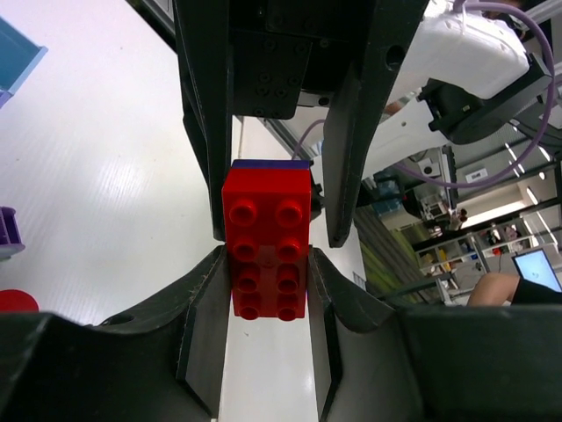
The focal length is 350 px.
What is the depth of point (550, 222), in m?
4.081
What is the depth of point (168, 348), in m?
0.064
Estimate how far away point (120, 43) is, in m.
0.526
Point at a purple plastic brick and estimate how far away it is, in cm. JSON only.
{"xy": [10, 241], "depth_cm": 26.7}
